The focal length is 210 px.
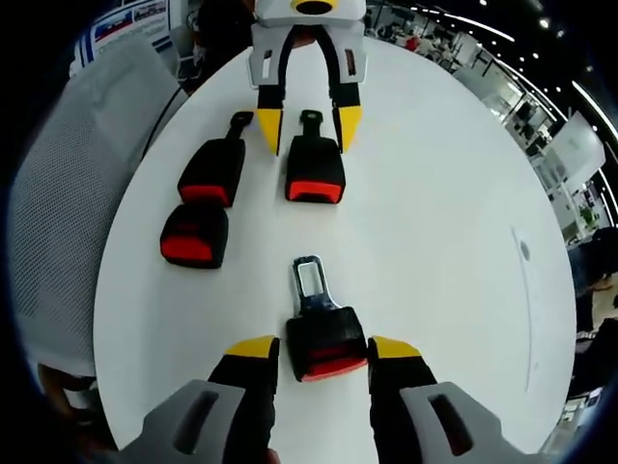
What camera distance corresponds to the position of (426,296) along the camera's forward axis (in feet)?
0.561

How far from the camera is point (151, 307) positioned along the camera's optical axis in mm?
128

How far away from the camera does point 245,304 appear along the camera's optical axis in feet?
0.481

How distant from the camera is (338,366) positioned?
0.110 meters

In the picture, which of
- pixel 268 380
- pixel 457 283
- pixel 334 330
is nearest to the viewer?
pixel 268 380

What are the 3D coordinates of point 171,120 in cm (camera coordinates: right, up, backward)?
(-22.5, 18.7, -22.2)

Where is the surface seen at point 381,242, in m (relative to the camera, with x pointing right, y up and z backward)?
(0.062, -0.002, -0.186)

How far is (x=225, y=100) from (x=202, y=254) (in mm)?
270

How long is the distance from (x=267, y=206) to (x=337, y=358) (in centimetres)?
13.7

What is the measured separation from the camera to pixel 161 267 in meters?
0.144

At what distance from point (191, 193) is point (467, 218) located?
32.2 cm

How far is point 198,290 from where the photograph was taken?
0.471ft

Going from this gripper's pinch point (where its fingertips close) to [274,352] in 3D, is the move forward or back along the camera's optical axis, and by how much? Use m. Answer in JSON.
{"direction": "back", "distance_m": 0.037}

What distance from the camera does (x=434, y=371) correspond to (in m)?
0.142

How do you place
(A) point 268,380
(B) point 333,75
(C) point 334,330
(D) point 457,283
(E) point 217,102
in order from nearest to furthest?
1. (A) point 268,380
2. (C) point 334,330
3. (B) point 333,75
4. (D) point 457,283
5. (E) point 217,102

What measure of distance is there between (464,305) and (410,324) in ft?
0.263

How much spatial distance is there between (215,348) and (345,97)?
23.8 centimetres

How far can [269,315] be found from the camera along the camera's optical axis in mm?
146

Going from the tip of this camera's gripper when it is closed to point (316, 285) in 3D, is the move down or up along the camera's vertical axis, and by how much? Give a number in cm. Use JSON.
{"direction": "up", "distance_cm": 2.6}

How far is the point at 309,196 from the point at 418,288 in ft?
0.433

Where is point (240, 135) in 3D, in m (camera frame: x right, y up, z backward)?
(-0.090, 0.126, -0.215)

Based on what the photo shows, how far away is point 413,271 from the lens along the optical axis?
179mm

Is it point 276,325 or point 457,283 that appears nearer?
point 276,325

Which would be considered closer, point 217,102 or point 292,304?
point 292,304

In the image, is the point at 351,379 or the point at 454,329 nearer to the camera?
the point at 351,379

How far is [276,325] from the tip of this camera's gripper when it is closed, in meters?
0.038

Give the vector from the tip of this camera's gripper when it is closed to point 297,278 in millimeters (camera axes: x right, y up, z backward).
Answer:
(-17, 32, -31)
